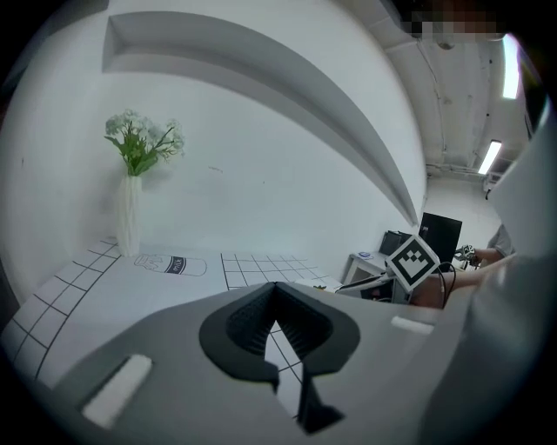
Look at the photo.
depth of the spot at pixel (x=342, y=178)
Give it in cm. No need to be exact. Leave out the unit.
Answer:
67
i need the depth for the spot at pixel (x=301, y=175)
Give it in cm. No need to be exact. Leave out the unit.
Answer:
54
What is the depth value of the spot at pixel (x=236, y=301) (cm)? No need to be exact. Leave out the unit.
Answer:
7
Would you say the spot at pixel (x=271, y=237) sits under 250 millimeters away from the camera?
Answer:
no
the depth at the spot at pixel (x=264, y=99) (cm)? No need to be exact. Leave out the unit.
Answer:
38
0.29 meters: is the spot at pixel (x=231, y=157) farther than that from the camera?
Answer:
yes
